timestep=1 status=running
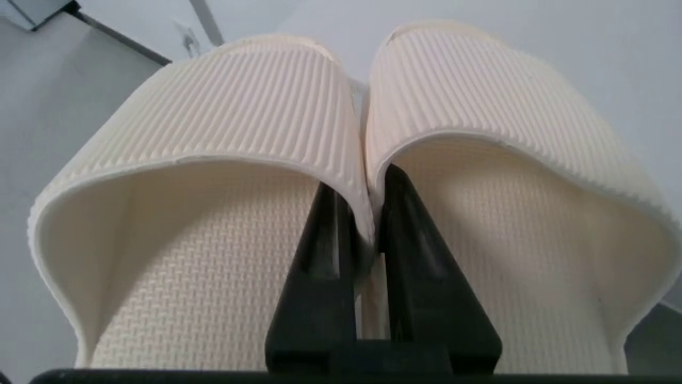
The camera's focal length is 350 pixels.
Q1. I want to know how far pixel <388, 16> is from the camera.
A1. 0.370m

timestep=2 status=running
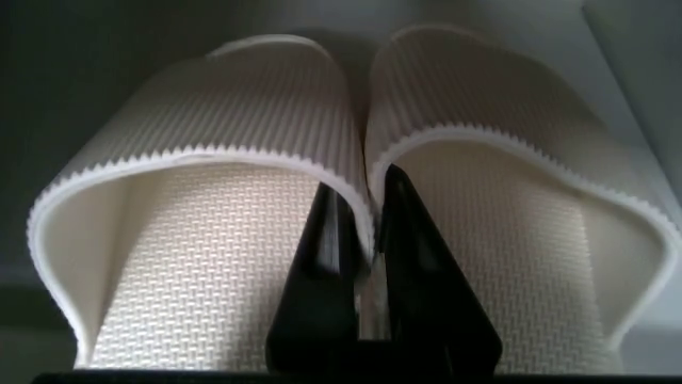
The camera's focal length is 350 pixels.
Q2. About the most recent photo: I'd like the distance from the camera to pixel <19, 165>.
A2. 0.200m

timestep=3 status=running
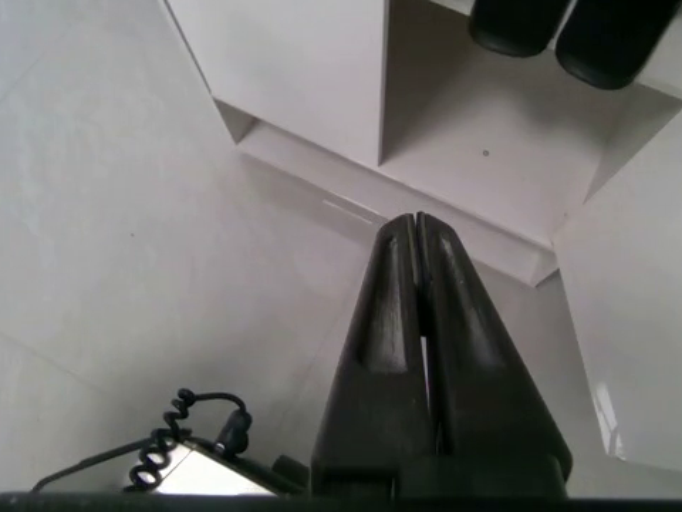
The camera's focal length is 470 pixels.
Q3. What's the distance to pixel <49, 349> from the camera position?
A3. 0.753m

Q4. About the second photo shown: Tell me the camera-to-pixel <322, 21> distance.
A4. 0.228m

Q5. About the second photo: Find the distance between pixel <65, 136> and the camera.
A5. 0.221m

